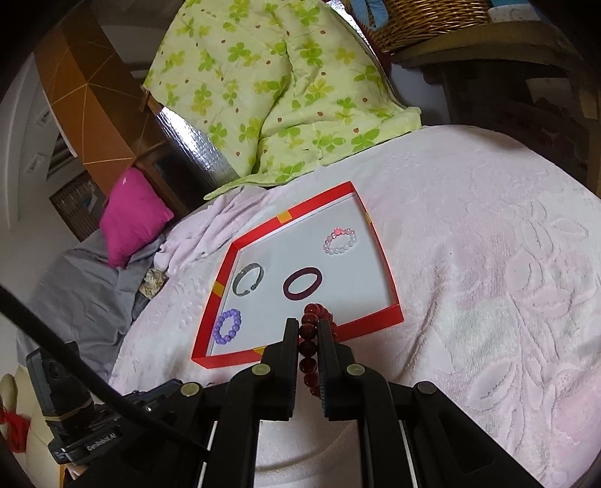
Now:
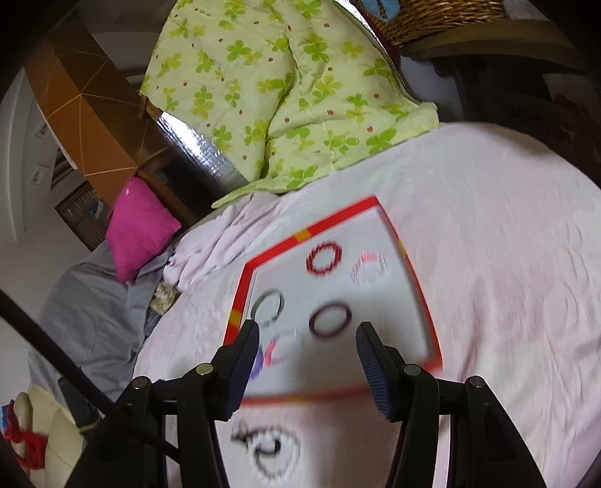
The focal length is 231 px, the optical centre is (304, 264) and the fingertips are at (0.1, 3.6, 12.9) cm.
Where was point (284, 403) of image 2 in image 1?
[254, 357]
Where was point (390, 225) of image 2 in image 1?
[362, 205]
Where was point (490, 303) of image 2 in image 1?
[452, 266]
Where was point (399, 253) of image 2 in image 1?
[368, 227]
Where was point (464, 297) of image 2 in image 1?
[425, 261]
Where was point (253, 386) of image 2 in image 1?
[230, 345]
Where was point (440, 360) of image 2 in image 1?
[401, 312]
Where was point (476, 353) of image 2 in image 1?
[436, 307]
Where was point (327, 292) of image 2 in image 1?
[301, 262]
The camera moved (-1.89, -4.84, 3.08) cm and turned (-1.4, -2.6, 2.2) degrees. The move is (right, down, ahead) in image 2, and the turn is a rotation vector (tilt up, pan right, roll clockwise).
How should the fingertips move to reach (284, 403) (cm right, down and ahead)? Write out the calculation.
Same point in image 1: (254, 357)
Lens distortion: too large to triangulate
Estimated depth: about 22.5 cm
Right of the camera: about -2.3 cm
Down from the camera: about 15.5 cm
From the fingertips = (right, down, depth) - fingertips = (-2.3, 15.5, 22.5) - (0.1, 3.6, 12.9) = (-2.4, 11.9, 9.6) cm
If I closed now, would that point be between the fingertips? no
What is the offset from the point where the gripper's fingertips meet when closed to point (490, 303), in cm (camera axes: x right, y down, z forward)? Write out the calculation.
Same point in image 1: (452, 266)
Lens distortion: too large to triangulate
Estimated depth: about 17.0 cm
Right of the camera: about 18.3 cm
Down from the camera: about 3.8 cm
From the fingertips = (right, down, depth) - fingertips = (18.3, 3.8, 17.0) - (0.1, 3.6, 12.9) = (18.2, 0.2, 4.1) cm
If I closed now, would that point be between the fingertips? no
